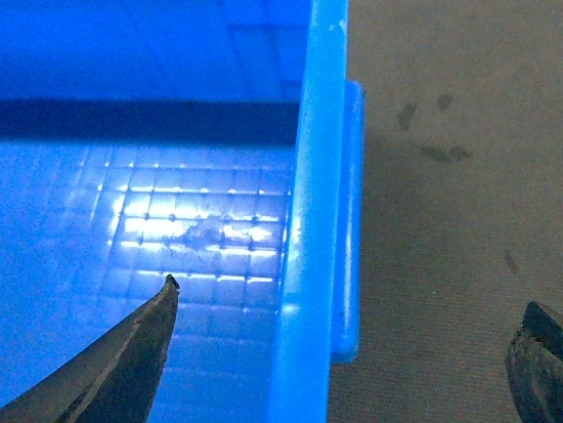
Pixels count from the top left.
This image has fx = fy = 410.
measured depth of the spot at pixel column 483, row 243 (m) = 0.278
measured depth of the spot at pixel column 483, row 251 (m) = 0.276
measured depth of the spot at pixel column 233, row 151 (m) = 0.322
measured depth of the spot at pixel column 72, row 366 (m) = 0.077
